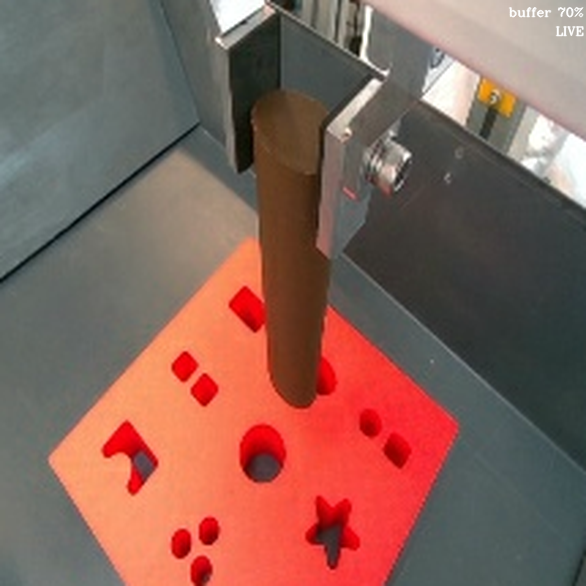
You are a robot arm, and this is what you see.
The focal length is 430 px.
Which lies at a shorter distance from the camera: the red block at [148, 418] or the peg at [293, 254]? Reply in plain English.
The peg, it seems.
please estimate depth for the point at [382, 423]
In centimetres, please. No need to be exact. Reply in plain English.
The camera is 35 cm from the point at [382, 423].
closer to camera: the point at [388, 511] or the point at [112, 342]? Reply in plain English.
It's the point at [388, 511].
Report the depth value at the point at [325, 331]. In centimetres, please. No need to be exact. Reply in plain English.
The camera is 38 cm from the point at [325, 331].
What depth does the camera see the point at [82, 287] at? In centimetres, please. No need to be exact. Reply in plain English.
The point at [82, 287] sits about 44 cm away.
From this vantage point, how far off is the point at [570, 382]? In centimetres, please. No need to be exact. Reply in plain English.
The point at [570, 382] sits about 37 cm away.
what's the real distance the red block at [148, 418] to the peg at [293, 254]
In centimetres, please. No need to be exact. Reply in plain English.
About 23 cm apart.
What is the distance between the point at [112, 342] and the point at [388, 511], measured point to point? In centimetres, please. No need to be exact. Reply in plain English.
About 28 cm apart.
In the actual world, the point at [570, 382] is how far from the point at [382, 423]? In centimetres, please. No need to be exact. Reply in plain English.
Roughly 16 cm.
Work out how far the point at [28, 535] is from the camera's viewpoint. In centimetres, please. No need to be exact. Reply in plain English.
It's roughly 34 cm from the lens.
